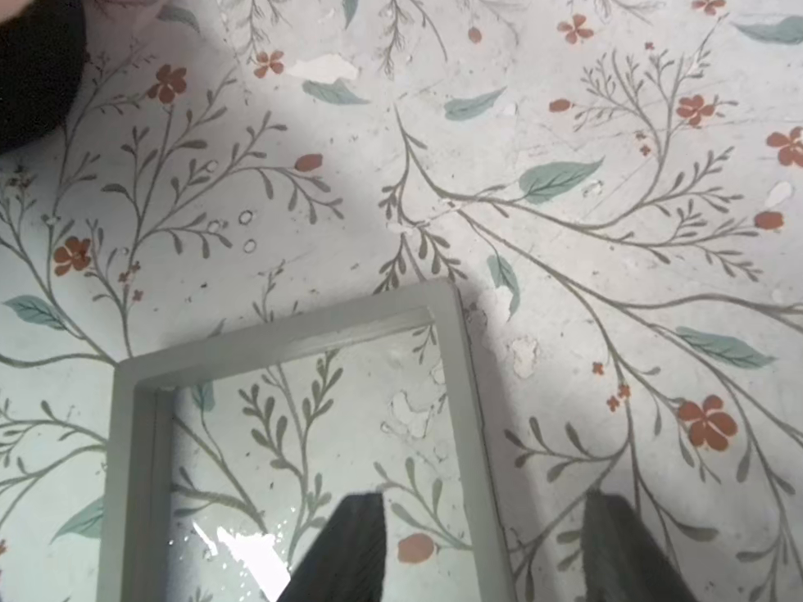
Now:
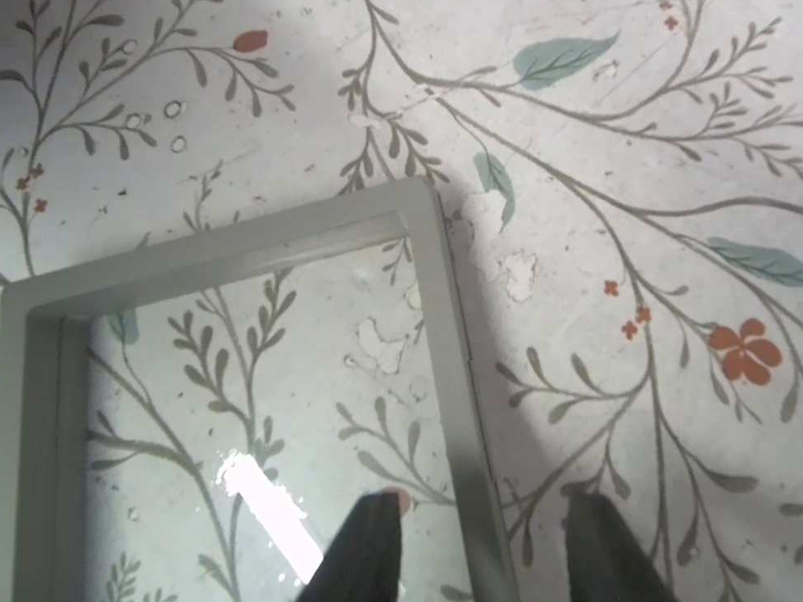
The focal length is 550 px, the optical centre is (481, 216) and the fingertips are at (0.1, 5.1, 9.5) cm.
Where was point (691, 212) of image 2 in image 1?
[663, 306]
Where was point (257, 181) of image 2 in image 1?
[312, 277]
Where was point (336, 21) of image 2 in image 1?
[377, 147]
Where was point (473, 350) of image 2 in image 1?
[485, 419]
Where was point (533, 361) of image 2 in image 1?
[534, 429]
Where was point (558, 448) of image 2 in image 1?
[555, 502]
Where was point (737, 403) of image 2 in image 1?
[701, 466]
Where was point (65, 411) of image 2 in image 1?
[157, 466]
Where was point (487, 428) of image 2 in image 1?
[496, 485]
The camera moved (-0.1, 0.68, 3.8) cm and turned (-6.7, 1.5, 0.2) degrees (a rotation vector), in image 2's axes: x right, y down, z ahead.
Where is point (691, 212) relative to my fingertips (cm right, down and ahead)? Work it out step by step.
Match in image 1: (663, 306)
Lens distortion: small
Corrected for the turn = (663, 306) rotated by (6.7, -1.5, -0.2) degrees = (645, 240)
Parallax in x = 645 - 691 = -46 px
Pixels from centre = 645 - 481 = 164 px
Depth = (focal length * move right - pixels from centre * move ahead) / parallax = (550 * (-0.1) - 164 * 3.8) / (-46) = (-55 - 623.2) / (-46) = -678.2 / (-46) = 14.7 cm
Right of the camera = (x - centre x) * depth / focal length = (691 - 481) * 14.7 / 550 = 5.6 cm
Down from the camera = (y - centre y) * depth / focal length = (212 - 216) * 14.7 / 550 = -0.1 cm
From the fingertips = (right, down, depth) - fingertips = (5.6, -0.1, 14.7) - (0.1, 5.1, 9.5) = (5.5, -5.2, 5.2) cm
Would closing now pinch that exact spot? no
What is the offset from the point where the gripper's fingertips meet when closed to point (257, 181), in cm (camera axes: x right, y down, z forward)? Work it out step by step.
Match in image 1: (312, 277)
Lens distortion: small
Corrected for the turn = (312, 277) rotated by (6.7, -1.5, -0.2) degrees = (297, 213)
Parallax in x = 297 - 257 = 40 px
Pixels from centre = 297 - 481 = -184 px
Depth = (focal length * move right - pixels from centre * move ahead) / parallax = (550 * (-0.1) - (-184) * 3.8) / 40 = (-55 - (-699.2)) / 40 = 644.2 / 40 = 16.1 cm
Right of the camera = (x - centre x) * depth / focal length = (257 - 481) * 16.1 / 550 = -6.6 cm
Down from the camera = (y - centre y) * depth / focal length = (181 - 216) * 16.1 / 550 = -1.0 cm
From the fingertips = (right, down, depth) - fingertips = (-6.6, -1.0, 16.1) - (0.1, 5.1, 9.5) = (-6.7, -6.1, 6.6) cm
Would closing now pinch that exact spot? no
